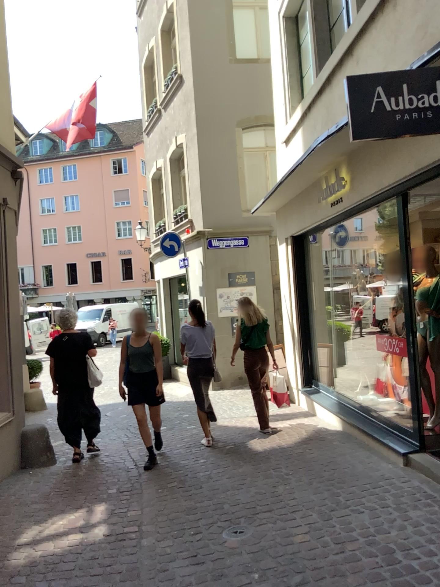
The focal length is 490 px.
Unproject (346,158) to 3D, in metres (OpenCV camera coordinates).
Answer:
(1.16, -1.23, 4.51)

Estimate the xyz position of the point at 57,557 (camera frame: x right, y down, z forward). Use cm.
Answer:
(-100, 163, 299)

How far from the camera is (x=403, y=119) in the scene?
8.94 ft

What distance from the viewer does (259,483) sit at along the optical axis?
4.03m

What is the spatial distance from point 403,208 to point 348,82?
1.56m

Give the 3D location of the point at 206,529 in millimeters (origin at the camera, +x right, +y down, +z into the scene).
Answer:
(-98, 1593, 3266)

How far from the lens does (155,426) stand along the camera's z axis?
192 inches

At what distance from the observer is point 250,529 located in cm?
318

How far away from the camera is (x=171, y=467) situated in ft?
15.8

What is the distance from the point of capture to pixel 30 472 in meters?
4.95

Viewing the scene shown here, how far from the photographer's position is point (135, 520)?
3.54 m

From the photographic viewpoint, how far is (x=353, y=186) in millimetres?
4633

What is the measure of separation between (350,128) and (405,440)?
9.28 ft

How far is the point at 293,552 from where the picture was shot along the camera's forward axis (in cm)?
281

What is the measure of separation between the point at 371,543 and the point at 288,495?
0.95 metres

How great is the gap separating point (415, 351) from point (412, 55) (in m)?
2.24
